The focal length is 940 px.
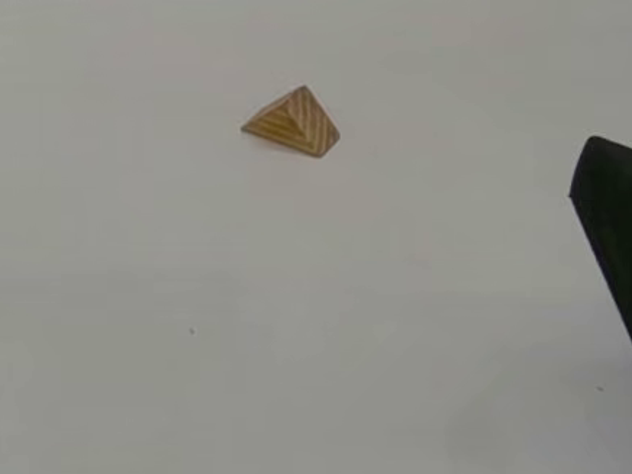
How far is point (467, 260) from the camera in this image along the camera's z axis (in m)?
0.437

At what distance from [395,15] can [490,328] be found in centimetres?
27.4

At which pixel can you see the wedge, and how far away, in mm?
[293, 121], 492 mm

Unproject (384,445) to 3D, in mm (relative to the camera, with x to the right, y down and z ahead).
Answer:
(23, 76, 354)

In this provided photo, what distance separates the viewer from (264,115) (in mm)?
502

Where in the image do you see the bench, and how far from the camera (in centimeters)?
[97,399], 35.4 centimeters

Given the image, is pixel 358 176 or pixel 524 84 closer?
pixel 358 176

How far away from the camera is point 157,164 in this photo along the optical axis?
470 millimetres

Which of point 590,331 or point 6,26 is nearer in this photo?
point 590,331

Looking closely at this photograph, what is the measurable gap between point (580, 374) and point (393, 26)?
0.283 metres

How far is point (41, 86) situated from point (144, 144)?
8.4 centimetres

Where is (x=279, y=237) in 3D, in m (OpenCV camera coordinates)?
(-0.019, 0.000, 0.436)

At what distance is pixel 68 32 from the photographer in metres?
0.561

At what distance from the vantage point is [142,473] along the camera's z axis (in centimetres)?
33.2

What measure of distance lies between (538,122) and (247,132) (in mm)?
159

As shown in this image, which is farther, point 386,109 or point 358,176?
point 386,109

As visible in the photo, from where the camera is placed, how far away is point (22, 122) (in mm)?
486

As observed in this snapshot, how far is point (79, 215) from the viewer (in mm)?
434

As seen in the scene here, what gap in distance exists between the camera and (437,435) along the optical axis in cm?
36.1
